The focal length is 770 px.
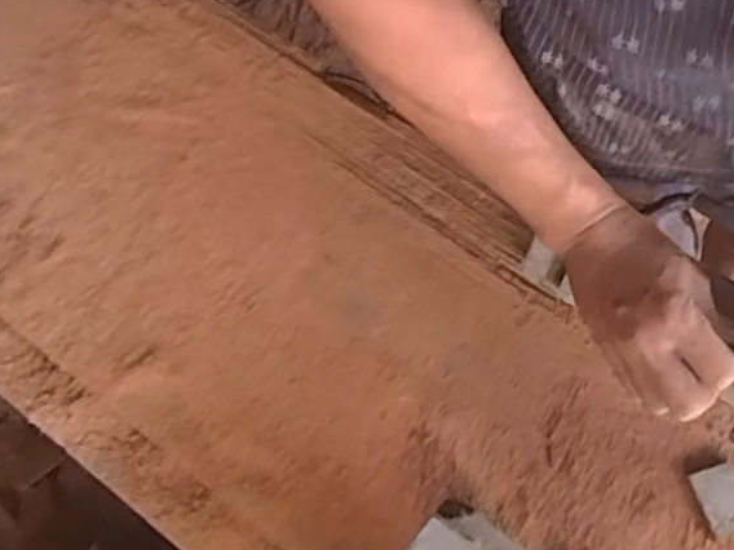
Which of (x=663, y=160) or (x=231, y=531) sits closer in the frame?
(x=663, y=160)

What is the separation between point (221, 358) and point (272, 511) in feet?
0.425

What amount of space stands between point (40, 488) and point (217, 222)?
0.368m

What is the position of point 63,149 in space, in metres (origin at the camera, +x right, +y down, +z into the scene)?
(-0.288, -0.124, 0.746)

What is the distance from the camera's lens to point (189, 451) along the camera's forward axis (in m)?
0.656

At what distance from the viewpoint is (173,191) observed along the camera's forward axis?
2.358ft

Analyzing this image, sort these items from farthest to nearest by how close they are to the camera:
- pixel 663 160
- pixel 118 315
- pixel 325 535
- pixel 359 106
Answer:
pixel 359 106 > pixel 118 315 > pixel 325 535 > pixel 663 160

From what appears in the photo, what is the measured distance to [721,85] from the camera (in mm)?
390

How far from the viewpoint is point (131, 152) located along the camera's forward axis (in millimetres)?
738

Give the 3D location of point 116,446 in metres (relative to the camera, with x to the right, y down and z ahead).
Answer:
(-0.203, 0.136, 0.675)

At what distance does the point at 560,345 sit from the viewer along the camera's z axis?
670 mm

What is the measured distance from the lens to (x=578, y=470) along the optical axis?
0.631 meters

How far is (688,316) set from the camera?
1.438 feet

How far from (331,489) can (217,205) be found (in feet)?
0.875

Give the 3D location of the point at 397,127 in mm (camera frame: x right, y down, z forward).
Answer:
(31, -149, 748)

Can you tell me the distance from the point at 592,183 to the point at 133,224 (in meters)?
0.429

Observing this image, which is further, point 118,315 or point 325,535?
point 118,315

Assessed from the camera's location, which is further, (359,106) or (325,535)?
(359,106)

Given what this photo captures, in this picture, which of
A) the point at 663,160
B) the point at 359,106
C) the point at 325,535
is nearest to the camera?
the point at 663,160

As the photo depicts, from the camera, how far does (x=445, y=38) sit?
0.430 metres

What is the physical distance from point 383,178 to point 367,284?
113 mm

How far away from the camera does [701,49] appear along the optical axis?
0.363 metres

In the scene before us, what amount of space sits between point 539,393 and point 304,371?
19.8 centimetres
